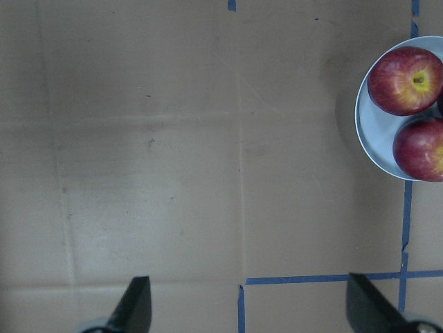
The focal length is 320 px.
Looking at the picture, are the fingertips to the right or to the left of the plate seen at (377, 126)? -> left
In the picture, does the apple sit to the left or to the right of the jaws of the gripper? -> right
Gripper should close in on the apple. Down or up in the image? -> up
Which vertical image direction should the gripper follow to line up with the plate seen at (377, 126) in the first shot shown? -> up
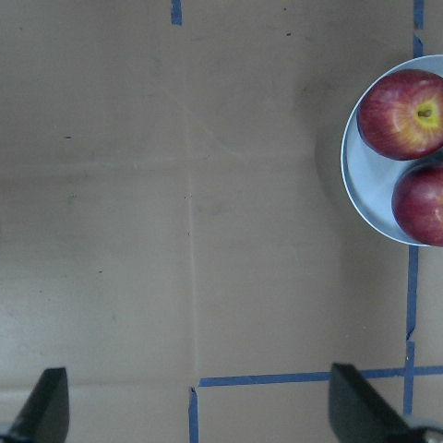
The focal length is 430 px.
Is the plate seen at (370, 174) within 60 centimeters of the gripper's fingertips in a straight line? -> yep
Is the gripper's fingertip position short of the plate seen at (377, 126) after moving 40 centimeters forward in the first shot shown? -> nope
